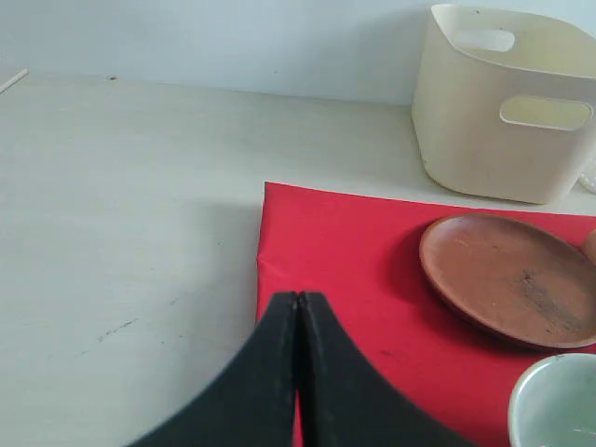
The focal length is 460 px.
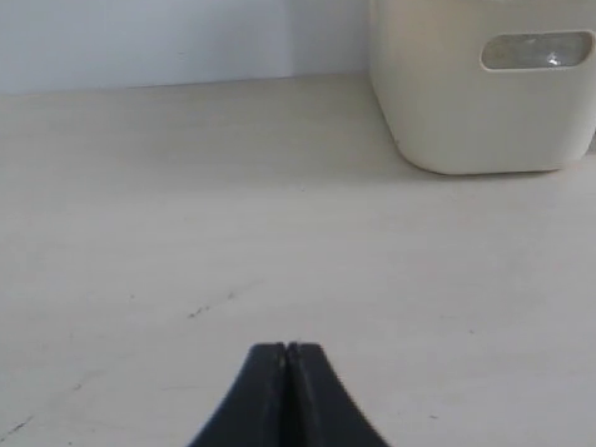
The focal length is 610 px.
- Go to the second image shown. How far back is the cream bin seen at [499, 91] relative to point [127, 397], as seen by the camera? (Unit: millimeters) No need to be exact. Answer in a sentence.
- From the camera, the cream bin seen at [499, 91] is more distant than point [127, 397] by 123mm.
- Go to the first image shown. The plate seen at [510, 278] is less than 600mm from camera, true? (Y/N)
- Y
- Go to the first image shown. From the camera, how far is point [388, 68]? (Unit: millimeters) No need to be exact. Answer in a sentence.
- The distance from the camera to point [388, 68] is 646mm.
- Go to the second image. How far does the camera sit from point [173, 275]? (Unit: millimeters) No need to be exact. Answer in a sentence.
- The range from the camera to point [173, 275] is 404mm.
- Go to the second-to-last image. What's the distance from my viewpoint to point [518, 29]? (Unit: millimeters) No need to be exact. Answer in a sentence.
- Relative to the camera, point [518, 29] sits at a depth of 599mm.
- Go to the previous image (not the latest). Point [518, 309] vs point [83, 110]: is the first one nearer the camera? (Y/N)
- Y
